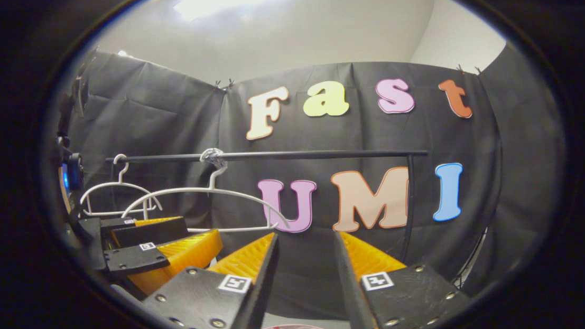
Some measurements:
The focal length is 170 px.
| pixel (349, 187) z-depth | 65.8 cm |
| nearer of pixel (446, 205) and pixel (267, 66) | Pixel (446, 205) |
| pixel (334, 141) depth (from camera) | 74.3 cm |
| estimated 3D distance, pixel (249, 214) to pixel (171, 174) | 47.4 cm |
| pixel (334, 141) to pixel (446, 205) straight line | 62.8 cm |
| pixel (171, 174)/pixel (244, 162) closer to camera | Pixel (171, 174) |
